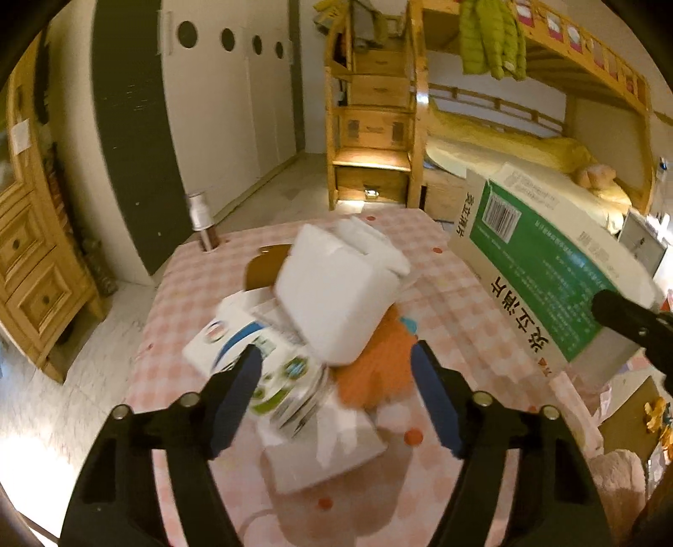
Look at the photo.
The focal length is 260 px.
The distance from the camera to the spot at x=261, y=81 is one hundred thirty-seven centimetres.
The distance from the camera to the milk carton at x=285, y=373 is seventeen centimetres.
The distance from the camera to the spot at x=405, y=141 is one hundred thirty-seven centimetres.
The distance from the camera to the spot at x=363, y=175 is one hundred thirty-seven centimetres.
